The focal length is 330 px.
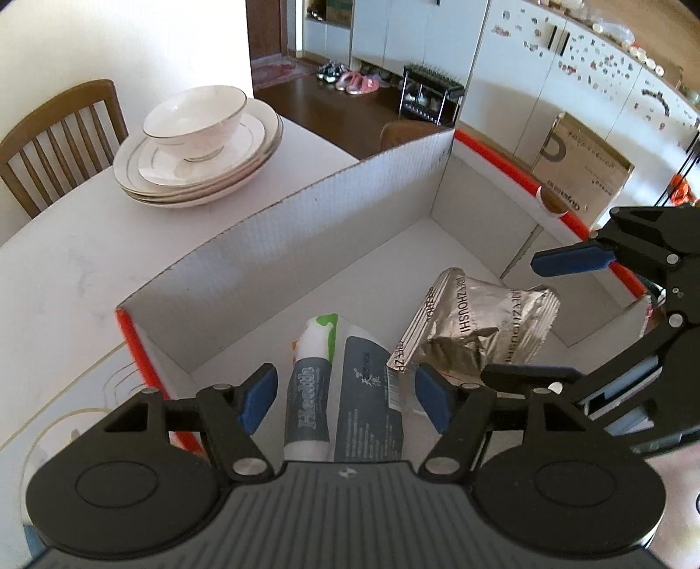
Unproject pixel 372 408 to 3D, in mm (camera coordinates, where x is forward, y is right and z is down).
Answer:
(188, 15, 70)

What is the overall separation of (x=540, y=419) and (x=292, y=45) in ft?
10.441

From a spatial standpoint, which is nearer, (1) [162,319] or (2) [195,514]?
(2) [195,514]

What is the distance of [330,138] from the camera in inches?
65.86

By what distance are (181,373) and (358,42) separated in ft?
8.182

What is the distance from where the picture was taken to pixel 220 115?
289 millimetres

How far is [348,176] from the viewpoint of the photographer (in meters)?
0.201

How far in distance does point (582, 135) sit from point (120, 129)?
1.748m

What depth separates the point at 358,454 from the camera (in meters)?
0.170

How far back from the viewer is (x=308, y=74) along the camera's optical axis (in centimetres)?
214.5

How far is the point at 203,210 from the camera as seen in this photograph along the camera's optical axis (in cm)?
31.6

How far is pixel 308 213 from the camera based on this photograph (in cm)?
20.0

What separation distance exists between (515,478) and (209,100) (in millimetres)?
396

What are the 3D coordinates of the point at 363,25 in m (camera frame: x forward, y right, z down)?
(1.712, 0.113, -1.844)

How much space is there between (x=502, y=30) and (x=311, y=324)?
181.7cm

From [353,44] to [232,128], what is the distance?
7.610ft

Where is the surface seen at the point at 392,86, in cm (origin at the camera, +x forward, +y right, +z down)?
(200.7, 32.5, -147.6)

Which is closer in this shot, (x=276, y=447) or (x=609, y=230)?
(x=609, y=230)

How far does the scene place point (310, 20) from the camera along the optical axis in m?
2.003

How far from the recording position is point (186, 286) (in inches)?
6.53

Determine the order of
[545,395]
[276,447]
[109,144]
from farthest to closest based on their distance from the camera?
1. [109,144]
2. [276,447]
3. [545,395]

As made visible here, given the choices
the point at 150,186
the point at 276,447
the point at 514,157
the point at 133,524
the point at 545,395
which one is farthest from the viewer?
the point at 514,157

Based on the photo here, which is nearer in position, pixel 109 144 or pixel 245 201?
pixel 245 201
